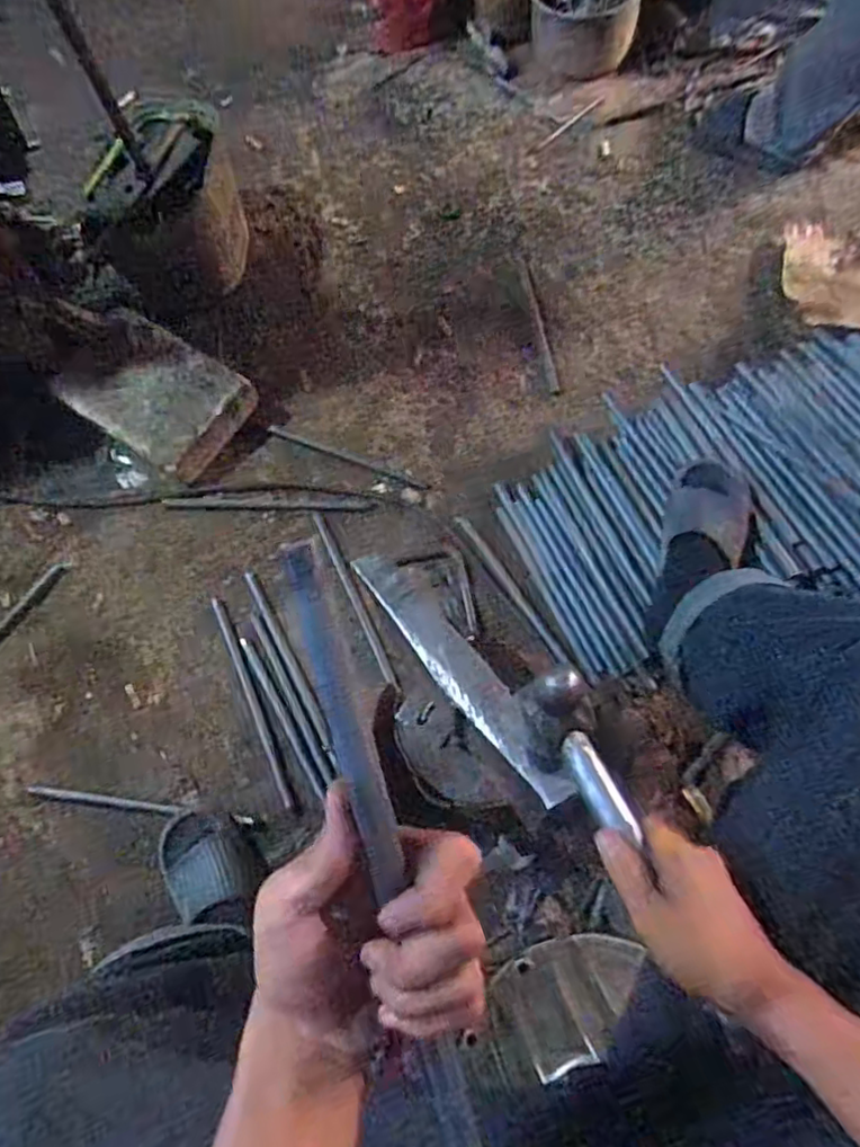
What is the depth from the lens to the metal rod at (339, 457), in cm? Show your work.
Edge pixels: (267, 428), (428, 488)
Actual size across the view ≈ 28.9 cm
Size in pixels = √((428 - 267)² + (488 - 428)²) = 172 px
Focal length ≈ 690 px
Depth = focal length · actual size / size in pixels = 690 · 28.9 / 172 = 115.9 cm
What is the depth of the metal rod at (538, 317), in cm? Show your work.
Edge pixels: (520, 256), (555, 396)
Actual size across the view ≈ 26.3 cm
Size in pixels = √((555 - 520)² + (396 - 256)²) = 144 px
Depth = focal length · actual size / size in pixels = 690 · 26.3 / 144 = 126.0 cm
